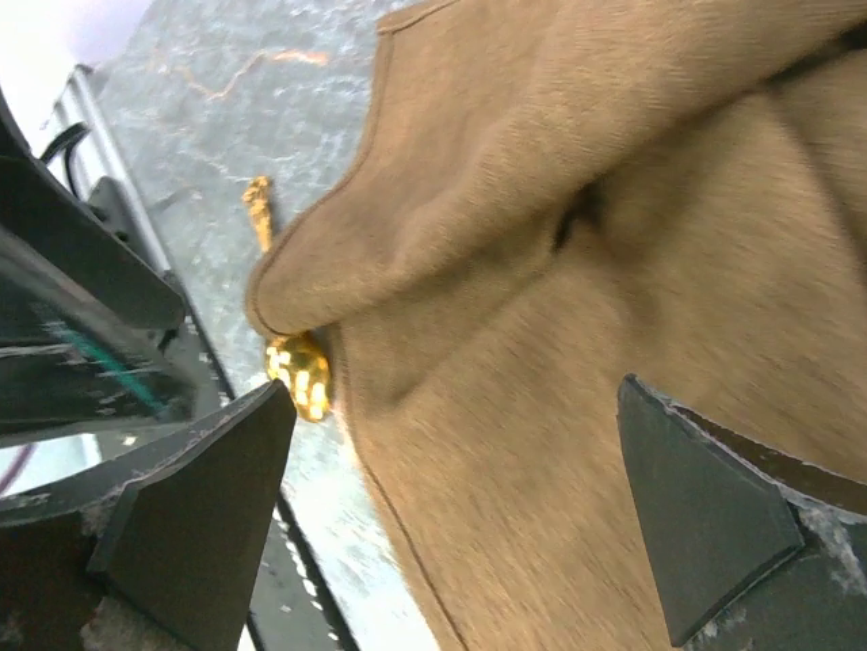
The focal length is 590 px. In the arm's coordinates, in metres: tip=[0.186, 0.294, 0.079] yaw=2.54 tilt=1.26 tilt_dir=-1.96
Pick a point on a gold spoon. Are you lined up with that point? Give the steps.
Gold spoon: at (295, 362)
Spot straight below the gripper: (564, 424)
Gap right in the image ≈ -0.131 m
Gap up in the image ≈ 0.040 m
Image right, in the arm's axes = (cos(yaw), sin(yaw)) = (cos(2.54), sin(2.54)) = (-0.824, 0.566)
Image up, in the arm's axes = (-sin(yaw), cos(yaw)) = (-0.566, -0.824)
Move = gap right * image right + gap up * image up = -0.131 * (-0.824, 0.566) + 0.040 * (-0.566, -0.824) = (0.085, -0.107) m
New position = tip + move = (0.186, 0.294) + (0.085, -0.107) = (0.271, 0.187) m
Length of the move = sqrt(0.085^2 + (-0.107)^2) = 0.137 m
Lined up (within 0.02 m)? 0.137 >= 0.02, so no
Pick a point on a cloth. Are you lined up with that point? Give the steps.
Cloth: at (695, 193)
Spot straight below the gripper: (564, 424)
Gap right in the image ≈ 0.057 m
Gap up in the image ≈ 0.056 m
Image right, in the arm's axes = (cos(yaw), sin(yaw)) = (cos(2.54), sin(2.54)) = (-0.824, 0.566)
Image up, in the arm's axes = (-sin(yaw), cos(yaw)) = (-0.566, -0.824)
Move = gap right * image right + gap up * image up = 0.057 * (-0.824, 0.566) + 0.056 * (-0.566, -0.824) = (-0.079, -0.014) m
New position = tip + move = (0.186, 0.294) + (-0.079, -0.014) = (0.107, 0.280) m
Length of the move = sqrt((-0.079)^2 + (-0.014)^2) = 0.080 m
Lined up (within 0.02 m)? 0.080 >= 0.02, so no
